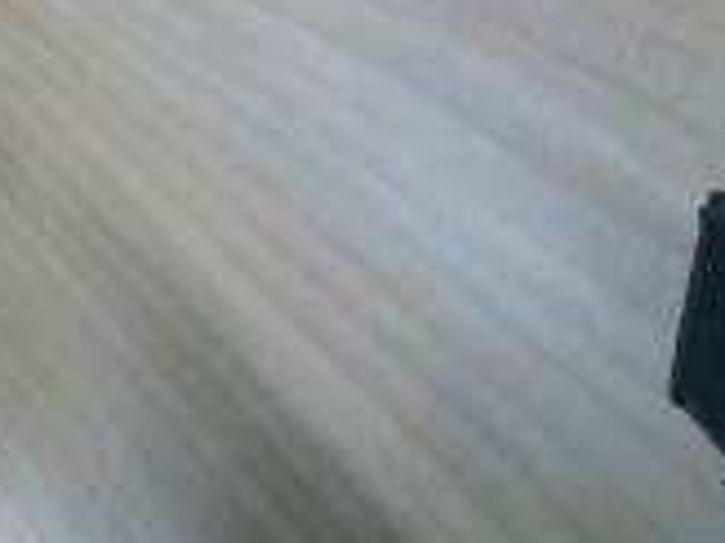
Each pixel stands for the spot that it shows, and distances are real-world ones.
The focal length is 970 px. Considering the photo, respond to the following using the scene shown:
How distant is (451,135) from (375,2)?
0.03 m

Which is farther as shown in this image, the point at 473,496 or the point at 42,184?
the point at 42,184

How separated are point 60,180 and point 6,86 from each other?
0.03 m

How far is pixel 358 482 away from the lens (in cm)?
13.8

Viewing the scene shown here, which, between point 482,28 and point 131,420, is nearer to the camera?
point 131,420

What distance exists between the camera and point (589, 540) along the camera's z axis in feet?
0.44

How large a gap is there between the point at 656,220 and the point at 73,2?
0.368ft

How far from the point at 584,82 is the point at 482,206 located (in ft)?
0.09

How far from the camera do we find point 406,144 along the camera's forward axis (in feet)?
0.53

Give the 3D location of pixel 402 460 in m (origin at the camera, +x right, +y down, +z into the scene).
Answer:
(0.005, 0.026, 0.139)

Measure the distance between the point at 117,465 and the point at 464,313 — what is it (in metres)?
0.06

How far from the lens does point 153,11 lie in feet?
0.58

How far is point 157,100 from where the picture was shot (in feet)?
0.55

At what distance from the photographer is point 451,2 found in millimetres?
172

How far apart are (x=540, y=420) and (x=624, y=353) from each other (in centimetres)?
1.5

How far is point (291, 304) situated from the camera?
5.90 inches

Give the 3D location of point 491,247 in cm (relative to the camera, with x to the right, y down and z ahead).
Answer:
(1.9, -0.4, 15.1)

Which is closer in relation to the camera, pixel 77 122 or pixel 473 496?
pixel 473 496

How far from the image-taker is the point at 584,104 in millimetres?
161

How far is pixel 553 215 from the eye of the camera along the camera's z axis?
0.15m

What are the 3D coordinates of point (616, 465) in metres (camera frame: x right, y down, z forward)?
(0.033, 0.025, 0.137)
